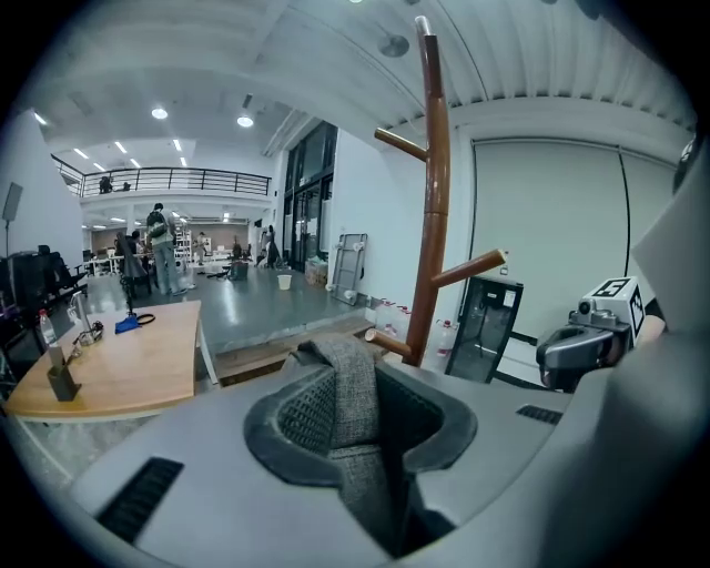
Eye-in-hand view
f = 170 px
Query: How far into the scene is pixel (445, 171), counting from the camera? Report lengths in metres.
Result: ~0.18 metres.
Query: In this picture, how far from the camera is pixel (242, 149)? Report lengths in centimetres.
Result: ~388 centimetres.
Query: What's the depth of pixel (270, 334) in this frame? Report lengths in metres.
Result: ~1.57 metres.
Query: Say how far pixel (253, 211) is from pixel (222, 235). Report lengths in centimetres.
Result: ~137 centimetres.
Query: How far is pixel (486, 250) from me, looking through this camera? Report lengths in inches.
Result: ~59 inches.
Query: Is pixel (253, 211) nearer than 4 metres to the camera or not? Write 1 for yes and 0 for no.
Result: 0
